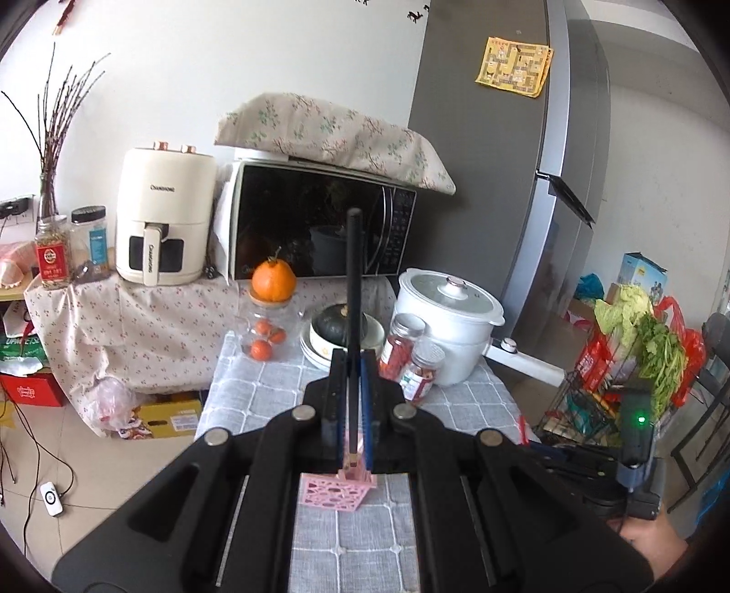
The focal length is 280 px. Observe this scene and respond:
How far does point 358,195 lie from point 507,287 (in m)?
0.456

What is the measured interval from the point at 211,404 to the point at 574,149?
1.023 metres

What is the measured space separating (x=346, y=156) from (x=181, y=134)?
0.490m

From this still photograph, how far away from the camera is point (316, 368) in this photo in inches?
20.83

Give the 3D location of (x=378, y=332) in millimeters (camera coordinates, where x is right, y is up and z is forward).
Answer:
(52, -91, 560)

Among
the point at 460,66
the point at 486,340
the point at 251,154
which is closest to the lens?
the point at 251,154

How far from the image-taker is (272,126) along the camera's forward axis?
1.387 ft

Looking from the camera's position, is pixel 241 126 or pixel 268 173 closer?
pixel 241 126

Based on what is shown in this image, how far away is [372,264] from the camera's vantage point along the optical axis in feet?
2.364

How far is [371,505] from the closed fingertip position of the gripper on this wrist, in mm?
295

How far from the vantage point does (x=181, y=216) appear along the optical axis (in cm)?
48.2

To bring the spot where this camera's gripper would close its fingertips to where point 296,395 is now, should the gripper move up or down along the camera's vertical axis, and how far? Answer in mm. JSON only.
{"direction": "down", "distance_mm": 152}

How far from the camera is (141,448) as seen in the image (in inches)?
18.97

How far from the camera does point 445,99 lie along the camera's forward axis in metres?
0.760

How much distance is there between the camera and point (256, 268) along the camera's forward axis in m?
0.561

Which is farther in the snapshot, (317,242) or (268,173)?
(317,242)

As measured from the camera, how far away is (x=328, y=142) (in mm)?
503

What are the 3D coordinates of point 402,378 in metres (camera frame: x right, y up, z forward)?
(0.088, -0.162, 0.475)

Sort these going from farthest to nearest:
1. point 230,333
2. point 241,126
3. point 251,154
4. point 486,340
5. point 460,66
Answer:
point 460,66 > point 230,333 > point 486,340 > point 251,154 > point 241,126

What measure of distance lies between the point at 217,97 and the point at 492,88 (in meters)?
0.805

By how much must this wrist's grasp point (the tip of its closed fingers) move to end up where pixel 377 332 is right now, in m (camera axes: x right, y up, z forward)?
(0.049, -0.057, 0.430)

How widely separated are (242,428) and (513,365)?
52.5 cm

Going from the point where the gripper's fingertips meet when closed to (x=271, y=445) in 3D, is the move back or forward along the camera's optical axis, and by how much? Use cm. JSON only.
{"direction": "back", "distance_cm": 6.9}

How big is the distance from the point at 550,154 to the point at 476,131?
0.833 feet

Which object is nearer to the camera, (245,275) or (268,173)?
(268,173)

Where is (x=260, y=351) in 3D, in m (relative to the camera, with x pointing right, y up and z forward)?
(-0.175, -0.121, 0.504)

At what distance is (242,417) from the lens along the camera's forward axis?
37.6 cm
